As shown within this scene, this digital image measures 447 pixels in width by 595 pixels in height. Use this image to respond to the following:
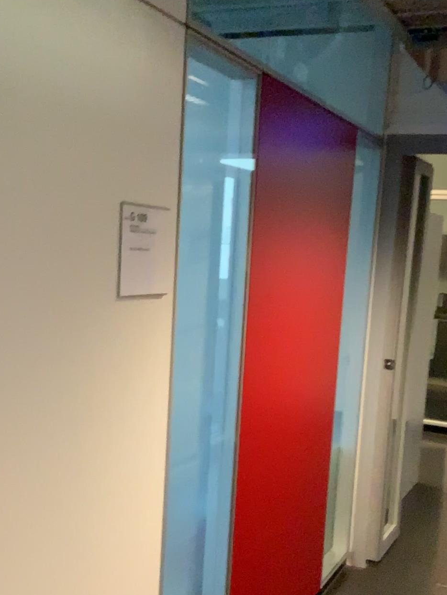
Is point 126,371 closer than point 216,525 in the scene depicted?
Yes

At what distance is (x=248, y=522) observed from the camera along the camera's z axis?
103 inches

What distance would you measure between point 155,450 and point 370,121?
2.35 m

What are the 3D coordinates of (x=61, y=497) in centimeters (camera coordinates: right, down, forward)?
(-34, 42, 161)

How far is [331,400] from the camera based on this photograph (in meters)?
3.31

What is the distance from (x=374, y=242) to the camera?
3.83 meters

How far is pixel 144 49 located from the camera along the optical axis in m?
1.78

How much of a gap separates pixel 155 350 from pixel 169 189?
401mm

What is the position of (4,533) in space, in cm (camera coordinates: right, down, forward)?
(-42, 45, 144)

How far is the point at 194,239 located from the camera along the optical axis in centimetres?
238

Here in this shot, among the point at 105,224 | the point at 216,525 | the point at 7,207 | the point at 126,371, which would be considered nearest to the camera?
the point at 7,207

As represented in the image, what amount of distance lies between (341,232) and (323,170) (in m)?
0.31

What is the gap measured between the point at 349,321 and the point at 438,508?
1785 millimetres

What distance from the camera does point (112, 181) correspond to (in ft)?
5.57

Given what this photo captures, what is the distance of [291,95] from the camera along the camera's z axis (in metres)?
2.73

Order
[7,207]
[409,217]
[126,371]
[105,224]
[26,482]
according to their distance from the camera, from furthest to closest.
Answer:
[409,217] > [126,371] > [105,224] > [26,482] > [7,207]

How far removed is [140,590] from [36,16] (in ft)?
4.52

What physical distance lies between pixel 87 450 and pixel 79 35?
861 mm

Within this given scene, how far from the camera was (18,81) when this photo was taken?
1.40 meters

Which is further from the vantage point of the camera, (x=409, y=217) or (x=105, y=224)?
(x=409, y=217)

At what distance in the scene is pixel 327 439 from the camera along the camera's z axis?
328cm

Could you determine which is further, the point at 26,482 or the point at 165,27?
the point at 165,27

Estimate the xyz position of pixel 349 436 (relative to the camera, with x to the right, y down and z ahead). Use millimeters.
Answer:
(609, 674, 3675)
